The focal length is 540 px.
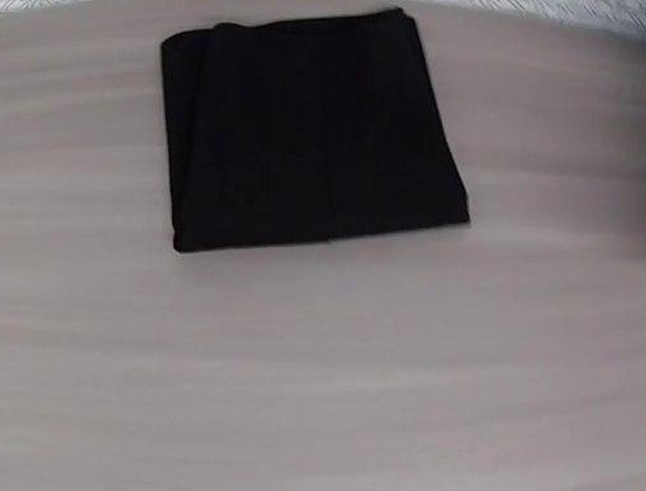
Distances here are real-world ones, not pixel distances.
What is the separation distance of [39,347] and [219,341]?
15.3 cm

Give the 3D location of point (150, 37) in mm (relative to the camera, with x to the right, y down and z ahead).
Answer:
(-173, -199, 461)

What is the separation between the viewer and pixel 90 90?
43.8 centimetres

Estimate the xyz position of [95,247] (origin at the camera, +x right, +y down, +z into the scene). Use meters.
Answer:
(-0.184, -0.001, 0.395)

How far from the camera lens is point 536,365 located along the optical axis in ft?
1.30

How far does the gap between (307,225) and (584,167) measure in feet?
0.90

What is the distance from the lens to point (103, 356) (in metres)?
0.37

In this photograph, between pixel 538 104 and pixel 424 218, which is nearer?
pixel 424 218

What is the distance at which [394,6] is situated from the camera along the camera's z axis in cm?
49.5

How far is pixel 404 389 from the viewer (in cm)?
38.3

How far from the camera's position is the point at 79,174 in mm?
413

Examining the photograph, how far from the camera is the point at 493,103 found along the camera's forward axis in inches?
18.49

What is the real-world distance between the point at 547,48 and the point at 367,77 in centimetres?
22.3

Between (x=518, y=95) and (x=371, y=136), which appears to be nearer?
(x=371, y=136)

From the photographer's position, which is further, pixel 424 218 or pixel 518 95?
pixel 518 95

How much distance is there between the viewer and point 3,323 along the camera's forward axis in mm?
370

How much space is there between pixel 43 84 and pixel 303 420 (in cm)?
38.9

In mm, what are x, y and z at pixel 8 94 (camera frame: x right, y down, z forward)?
(-319, -151, 432)

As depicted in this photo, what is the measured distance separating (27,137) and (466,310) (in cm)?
41.8

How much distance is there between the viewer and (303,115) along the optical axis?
0.41m

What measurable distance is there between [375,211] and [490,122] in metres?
0.16
